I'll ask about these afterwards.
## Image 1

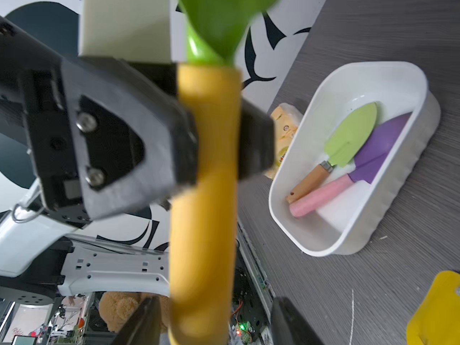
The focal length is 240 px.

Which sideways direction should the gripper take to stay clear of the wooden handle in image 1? left
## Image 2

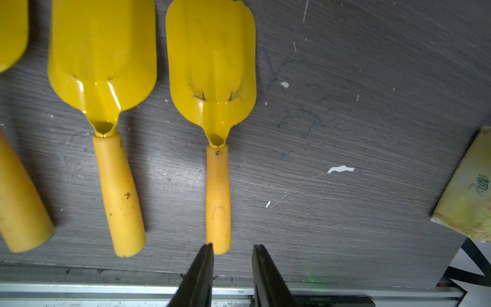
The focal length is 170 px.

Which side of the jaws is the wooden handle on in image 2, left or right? left
